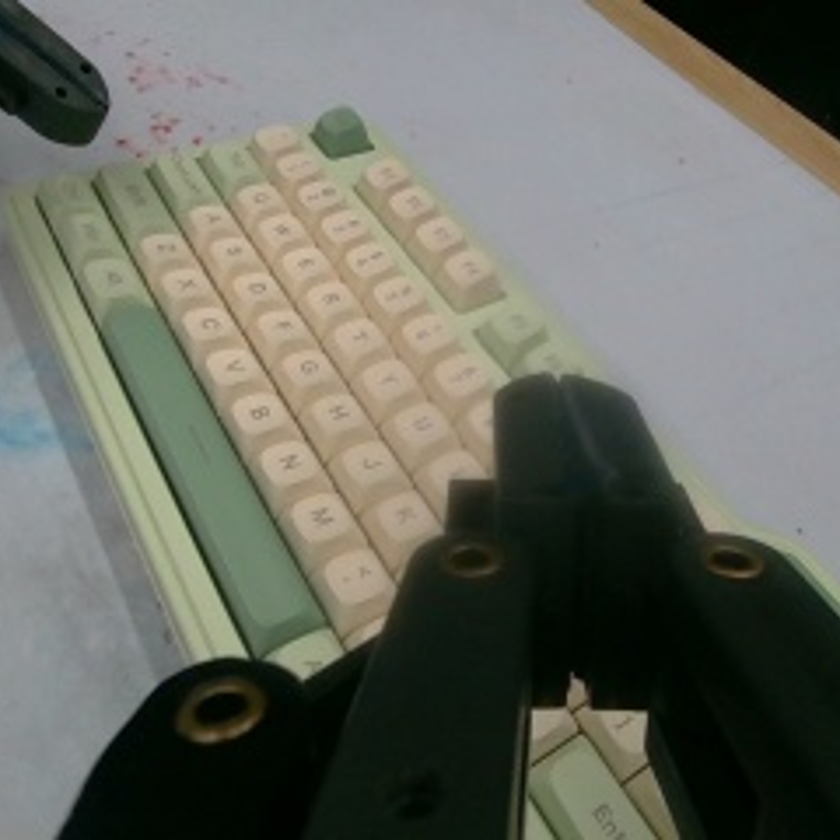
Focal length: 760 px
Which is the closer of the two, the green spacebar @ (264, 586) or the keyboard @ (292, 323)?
The green spacebar
